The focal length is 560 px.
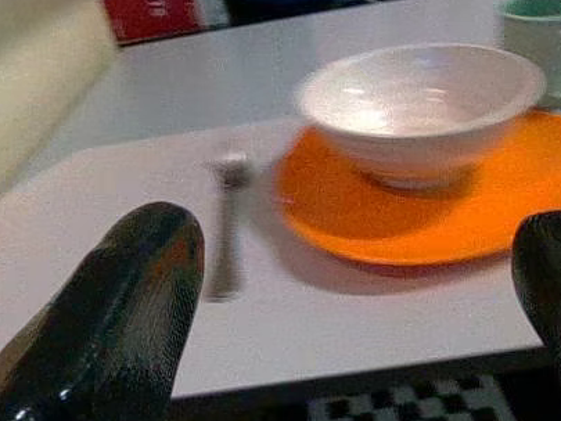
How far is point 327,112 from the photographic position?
382 mm

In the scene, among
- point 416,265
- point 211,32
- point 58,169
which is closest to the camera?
point 416,265

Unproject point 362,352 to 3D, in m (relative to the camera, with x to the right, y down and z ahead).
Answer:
(0.039, 0.068, 0.270)

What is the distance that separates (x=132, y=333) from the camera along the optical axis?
0.228 ft

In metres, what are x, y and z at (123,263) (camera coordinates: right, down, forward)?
(-0.021, 0.007, 0.076)

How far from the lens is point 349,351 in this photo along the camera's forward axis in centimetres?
27.3

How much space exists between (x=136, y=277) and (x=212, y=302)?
25.3cm

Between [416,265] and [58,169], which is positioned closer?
[416,265]

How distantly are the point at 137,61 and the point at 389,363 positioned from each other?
0.65 m

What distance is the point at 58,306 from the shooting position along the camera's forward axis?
6.9 centimetres

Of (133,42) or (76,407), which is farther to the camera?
(133,42)

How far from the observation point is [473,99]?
0.37 meters

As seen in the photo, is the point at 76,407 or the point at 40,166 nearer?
the point at 76,407

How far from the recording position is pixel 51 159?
1.781 feet

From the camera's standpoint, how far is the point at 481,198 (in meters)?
0.35

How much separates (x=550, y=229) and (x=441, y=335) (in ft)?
0.63

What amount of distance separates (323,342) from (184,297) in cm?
19.7

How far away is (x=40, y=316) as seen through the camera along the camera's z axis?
69 millimetres

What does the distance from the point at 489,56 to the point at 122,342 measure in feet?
1.20

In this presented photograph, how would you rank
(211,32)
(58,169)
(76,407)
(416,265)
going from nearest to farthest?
(76,407) < (416,265) < (58,169) < (211,32)

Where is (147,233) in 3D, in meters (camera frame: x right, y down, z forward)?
(-0.020, 0.003, 0.086)

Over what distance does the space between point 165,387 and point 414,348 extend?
0.667 ft

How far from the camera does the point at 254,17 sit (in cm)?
90.7
